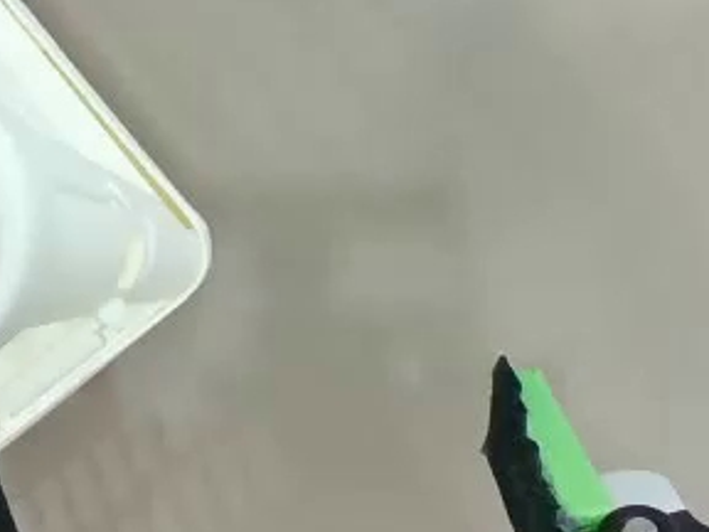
Prompt: Figure out the depth difference between pixel (422, 328) and the closer pixel (636, 511)
[cm]
Response: ~13 cm.

Prompt: Depth of pixel (387, 350) from the viewer in cm?
Response: ~24 cm.

Prompt: Along the viewing direction, how far away is pixel (444, 506) in cm?
Response: ~24 cm.

Prompt: Does pixel (628, 434) sit beyond the 10 cm mark from the camera? Return a boolean.
Response: True

